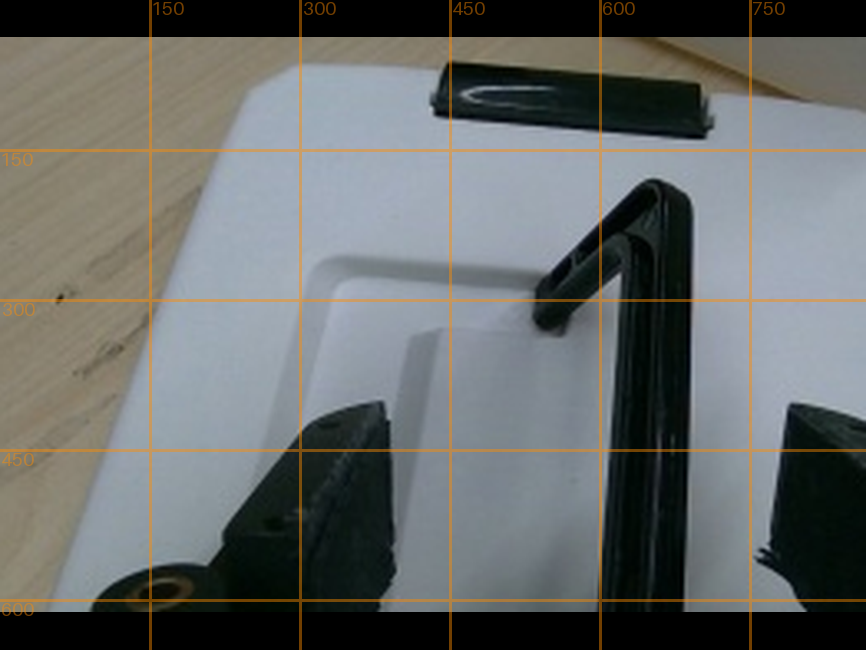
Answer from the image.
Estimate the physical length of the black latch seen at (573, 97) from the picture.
68 millimetres.

